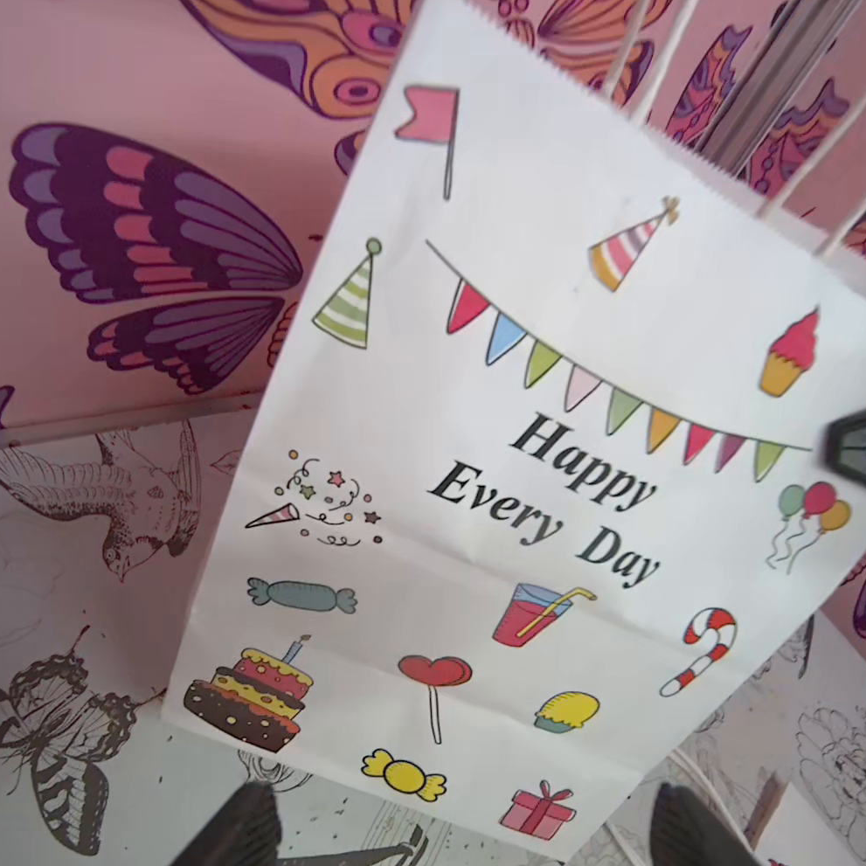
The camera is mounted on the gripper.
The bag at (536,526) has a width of 21.6 cm.
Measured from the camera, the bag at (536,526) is 20.4 cm away.
